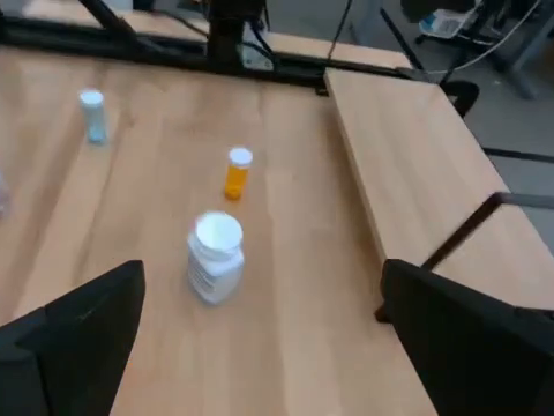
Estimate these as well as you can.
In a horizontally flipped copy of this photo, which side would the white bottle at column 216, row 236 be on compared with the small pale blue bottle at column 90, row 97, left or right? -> left
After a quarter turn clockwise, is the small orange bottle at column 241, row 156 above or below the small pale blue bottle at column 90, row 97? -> below
